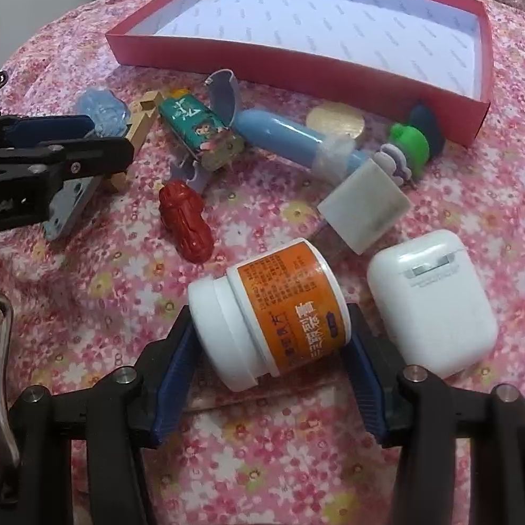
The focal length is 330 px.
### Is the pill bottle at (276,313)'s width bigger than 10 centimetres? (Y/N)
N

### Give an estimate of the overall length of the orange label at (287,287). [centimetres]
~3.4 centimetres

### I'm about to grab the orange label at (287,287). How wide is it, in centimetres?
~2.2 centimetres

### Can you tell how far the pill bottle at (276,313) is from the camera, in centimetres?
~8.8 centimetres

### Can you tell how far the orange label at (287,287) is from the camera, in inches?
~3.6 inches

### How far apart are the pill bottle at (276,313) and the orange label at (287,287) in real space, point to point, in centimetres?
~0.8 centimetres

